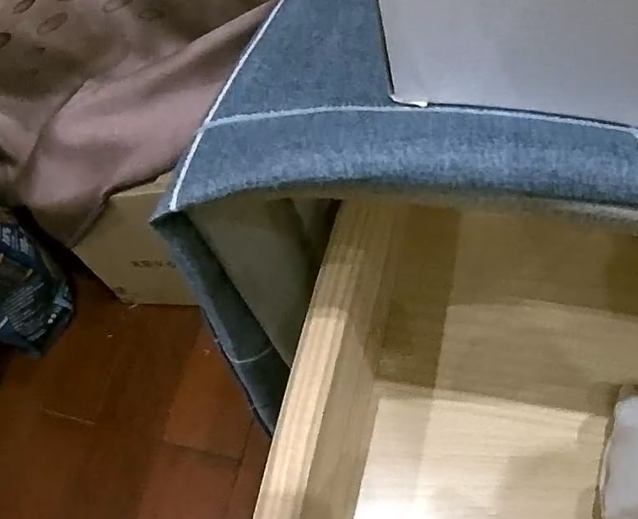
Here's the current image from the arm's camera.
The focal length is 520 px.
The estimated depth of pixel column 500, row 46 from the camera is 12.3 cm.
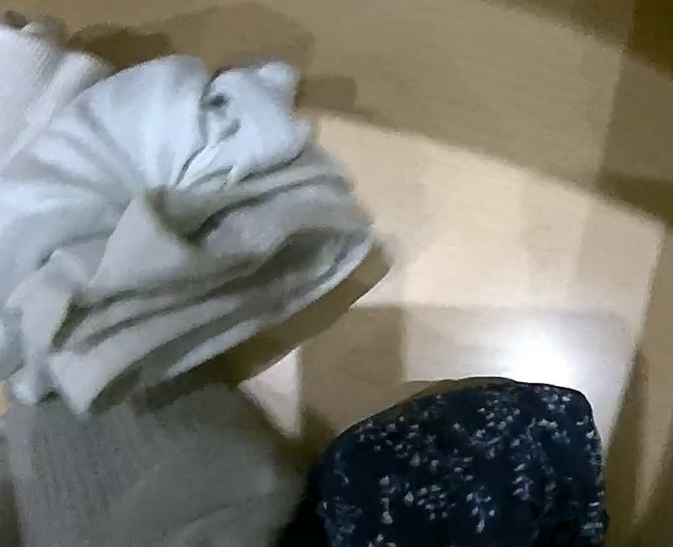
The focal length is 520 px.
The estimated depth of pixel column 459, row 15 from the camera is 17.3 cm.
